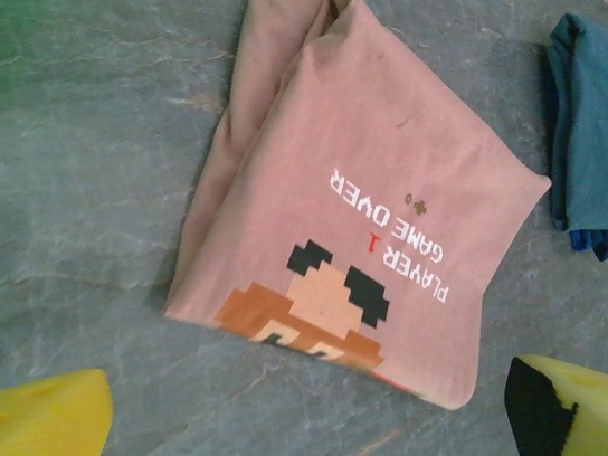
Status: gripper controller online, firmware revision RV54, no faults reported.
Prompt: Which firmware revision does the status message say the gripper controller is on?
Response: Revision RV54

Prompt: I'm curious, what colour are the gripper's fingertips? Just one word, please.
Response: Yellow

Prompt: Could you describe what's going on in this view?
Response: A partly folded pink garment with a pixel-art character and printed words lies on a grey, stone-like surface. Some blue fabric sits at the right edge. Yellow gripper fingers poke in at the two lower corners.

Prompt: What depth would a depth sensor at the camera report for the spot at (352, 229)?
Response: about 26.6 centimeters

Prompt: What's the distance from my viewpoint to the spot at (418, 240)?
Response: about 30.3 centimeters

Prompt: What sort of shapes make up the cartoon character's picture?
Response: It is built from blocky, square pixels with stepped edges.

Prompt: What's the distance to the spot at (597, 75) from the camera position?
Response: about 42.9 centimeters

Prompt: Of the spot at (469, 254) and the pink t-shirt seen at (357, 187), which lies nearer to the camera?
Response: the pink t-shirt seen at (357, 187)

